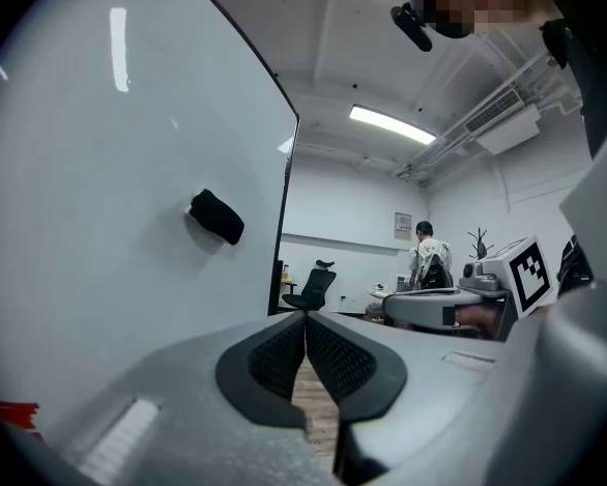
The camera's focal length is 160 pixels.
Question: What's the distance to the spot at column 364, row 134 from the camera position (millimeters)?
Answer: 2294 mm

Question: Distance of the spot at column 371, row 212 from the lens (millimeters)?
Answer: 2919 mm

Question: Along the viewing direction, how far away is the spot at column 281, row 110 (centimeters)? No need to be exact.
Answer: 42 cm

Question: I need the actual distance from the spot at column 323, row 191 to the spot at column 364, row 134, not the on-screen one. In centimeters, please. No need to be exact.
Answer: 129 cm

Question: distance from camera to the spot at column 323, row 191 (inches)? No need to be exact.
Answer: 114 in

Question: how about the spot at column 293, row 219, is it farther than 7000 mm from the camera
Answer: nope

